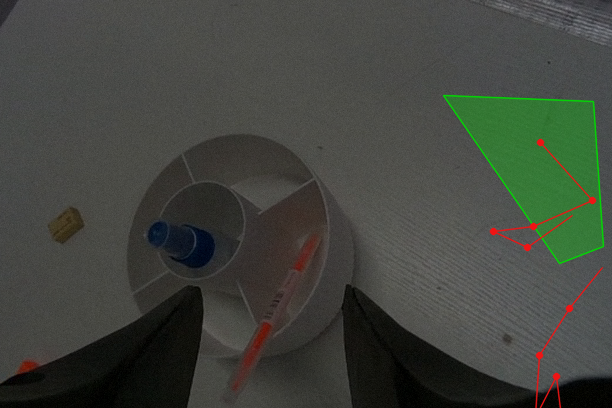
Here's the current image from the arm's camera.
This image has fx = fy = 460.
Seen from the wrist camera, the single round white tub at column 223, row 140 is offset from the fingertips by 4.2 cm to the left.
